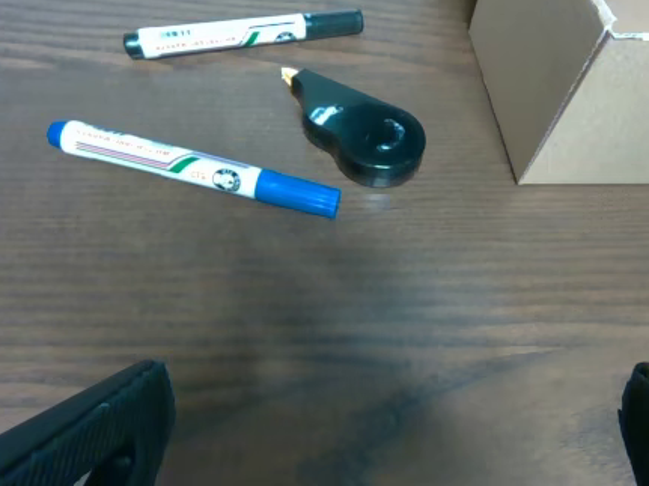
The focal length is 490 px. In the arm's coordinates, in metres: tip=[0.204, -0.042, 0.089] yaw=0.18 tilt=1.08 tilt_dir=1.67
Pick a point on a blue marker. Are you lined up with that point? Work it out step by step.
Blue marker: at (100, 145)
Spot straight below the gripper: (346, 469)
Gap right in the picture: about -0.123 m
Gap up in the picture: about 0.128 m
Picture right, in the arm's axes = (cos(yaw), sin(yaw)) = (cos(0.18), sin(0.18)) = (0.984, 0.179)
Picture up, in the arm's axes = (-sin(yaw), cos(yaw)) = (-0.179, 0.984)
Move = gap right * picture right + gap up * picture up = -0.123 * (0.984, 0.179) + 0.128 * (-0.179, 0.984) = (-0.144, 0.104) m
New position = tip + move = (0.204, -0.042) + (-0.144, 0.104) = (0.060, 0.062) m
Length of the move = sqrt((-0.144)^2 + 0.104^2) = 0.178 m
Lined up (within 0.02 m)? 0.178 >= 0.02, so no
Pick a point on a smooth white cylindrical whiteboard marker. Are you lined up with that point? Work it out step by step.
Smooth white cylindrical whiteboard marker: at (154, 42)
Spot straight below the gripper: (346, 469)
Gap right in the picture: about -0.120 m
Gap up in the picture: about 0.205 m
Picture right, in the arm's axes = (cos(yaw), sin(yaw)) = (cos(0.18), sin(0.18)) = (0.984, 0.179)
Picture up, in the arm's axes = (-sin(yaw), cos(yaw)) = (-0.179, 0.984)
Move = gap right * picture right + gap up * picture up = -0.120 * (0.984, 0.179) + 0.205 * (-0.179, 0.984) = (-0.155, 0.180) m
New position = tip + move = (0.204, -0.042) + (-0.155, 0.180) = (0.049, 0.138) m
Length of the move = sqrt((-0.155)^2 + 0.180^2) = 0.238 m
Lined up (within 0.02 m)? 0.238 >= 0.02, so no
